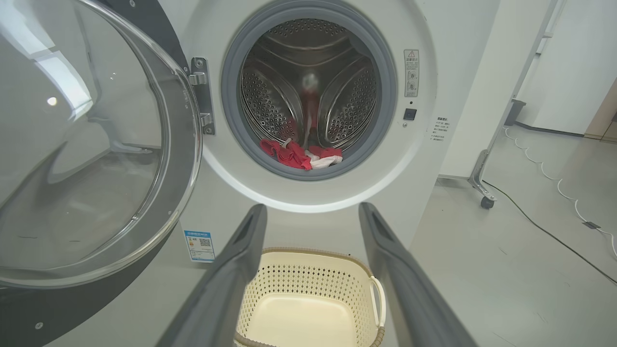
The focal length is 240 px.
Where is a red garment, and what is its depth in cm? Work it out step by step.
Location: (292, 157)
Edge pixels: (259, 143), (310, 160)
Size in pixels = √((310 - 259)² + (160 - 143)²) = 54 px
True size ≈ 10.7 cm
Depth = focal length × true size / size in pixels = 240 × 10.7 / 54 = 47.6 cm
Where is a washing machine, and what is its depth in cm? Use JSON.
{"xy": [138, 143], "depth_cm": 29.3}
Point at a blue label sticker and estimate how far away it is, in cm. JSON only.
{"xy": [200, 246], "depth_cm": 57.4}
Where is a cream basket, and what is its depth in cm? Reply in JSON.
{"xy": [309, 304], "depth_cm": 53.6}
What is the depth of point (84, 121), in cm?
22.3
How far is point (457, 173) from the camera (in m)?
1.153
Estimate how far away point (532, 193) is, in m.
1.244
